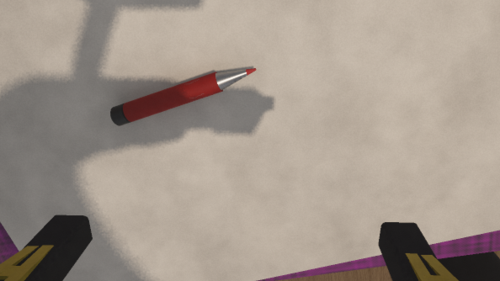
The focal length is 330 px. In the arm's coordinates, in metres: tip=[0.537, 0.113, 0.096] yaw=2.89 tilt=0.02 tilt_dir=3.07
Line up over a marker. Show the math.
Marker: pixel (175, 96)
Where the gripper would land: (253, 93)
Error right in the image ≈ -0.047 m
Error up in the image ≈ 0.001 m
Image right, in the arm's axes = (cos(yaw), sin(yaw)) = (cos(2.89), sin(2.89)) = (-0.969, 0.249)
Image up, in the arm's axes = (-sin(yaw), cos(yaw)) = (-0.249, -0.969)
Move = error right · image right + error up · image up = -0.047 · (-0.969, 0.249) + 0.001 · (-0.249, -0.969) = (0.045, -0.013) m
Goal = tip + move = (0.537, 0.113) + (0.045, -0.013) = (0.582, 0.100) m
Distance to move = √(0.045² + (-0.013)²) = 0.047 m
Lined up before moving (within 0.02 m)? 0.047 ≥ 0.02, so no
